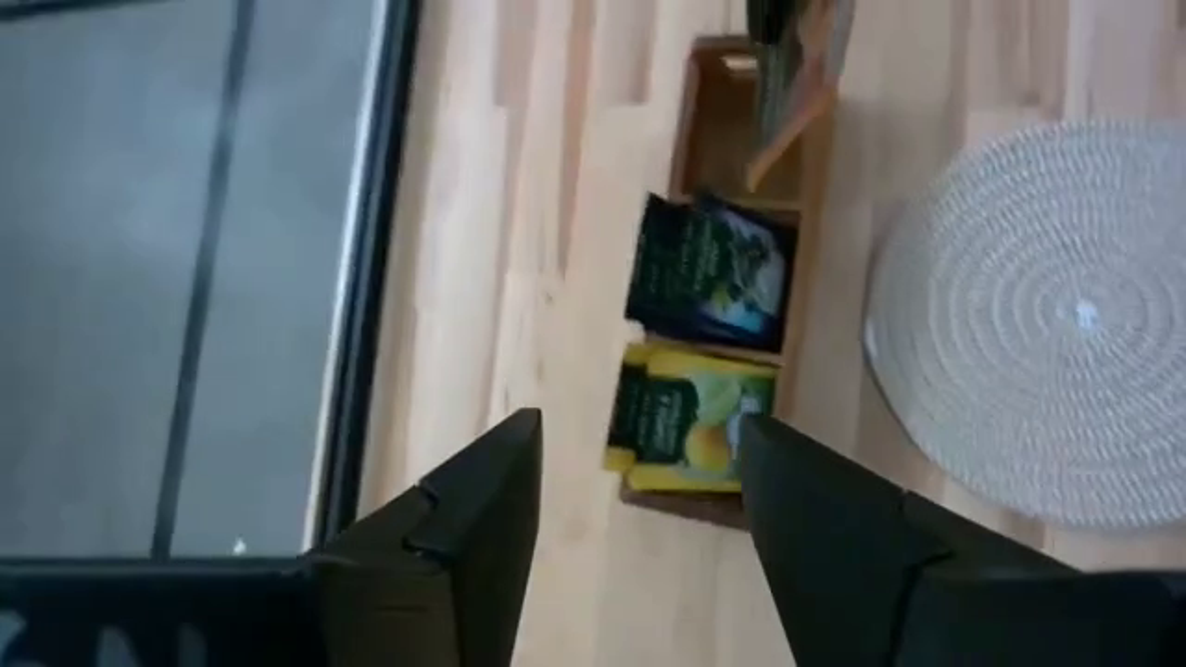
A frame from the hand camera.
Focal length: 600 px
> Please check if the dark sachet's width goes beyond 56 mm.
yes
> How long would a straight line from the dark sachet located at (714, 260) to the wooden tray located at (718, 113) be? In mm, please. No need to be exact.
112 mm
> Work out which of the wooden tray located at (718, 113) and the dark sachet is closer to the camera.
the dark sachet
